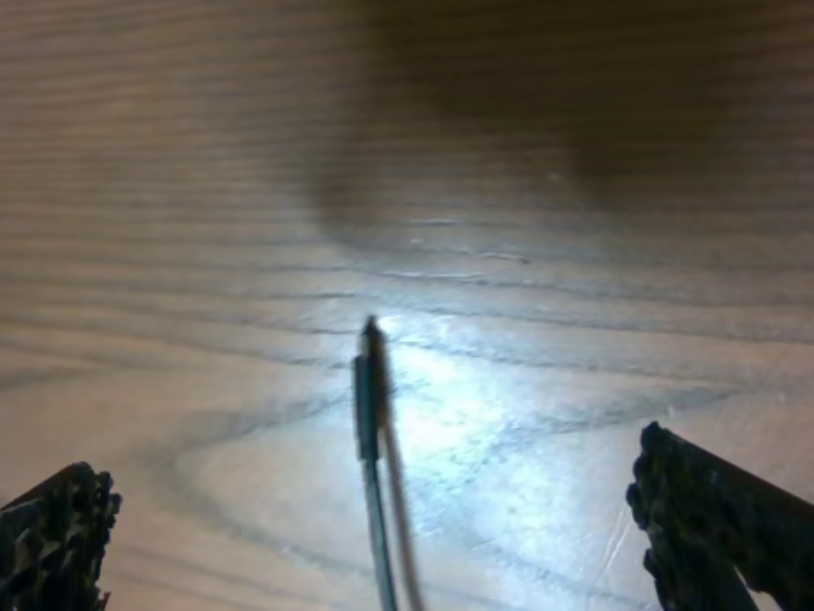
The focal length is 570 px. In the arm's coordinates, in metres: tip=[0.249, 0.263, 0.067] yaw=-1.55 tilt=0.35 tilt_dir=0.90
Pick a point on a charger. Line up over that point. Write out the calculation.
Charger: at (370, 381)
Spot straight below the gripper: (419, 361)
Error right in the image: about -0.013 m
Error up in the image: about -0.007 m
Image right, in the arm's axes = (cos(yaw), sin(yaw)) = (cos(-1.55), sin(-1.55)) = (0.021, -1.000)
Image up, in the arm's axes = (-sin(yaw), cos(yaw)) = (1.000, 0.021)
Move = error right * image right + error up * image up = -0.013 * (0.021, -1.000) + (-0.007) * (1.000, 0.021) = (-0.007, 0.013) m
Goal = tip + move = (0.249, 0.263) + (-0.007, 0.013) = (0.242, 0.276) m
Distance to move = sqrt((-0.007)^2 + 0.013^2) = 0.015 m
Lined up to begin with (within 0.02 m)? 0.015 < 0.02, so yes
